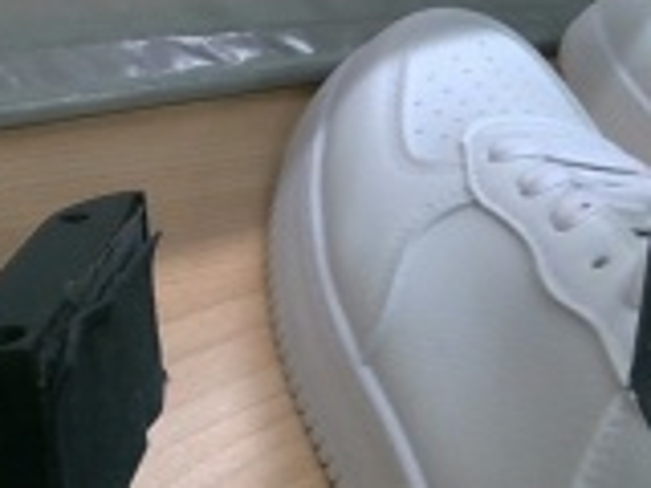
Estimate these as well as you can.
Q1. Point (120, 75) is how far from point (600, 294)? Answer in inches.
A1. 6.8 inches

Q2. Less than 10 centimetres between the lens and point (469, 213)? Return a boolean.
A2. false

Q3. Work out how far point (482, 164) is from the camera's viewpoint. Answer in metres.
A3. 0.215 metres

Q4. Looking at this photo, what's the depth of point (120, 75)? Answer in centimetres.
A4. 28.0 centimetres

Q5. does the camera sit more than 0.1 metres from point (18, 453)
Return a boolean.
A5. false

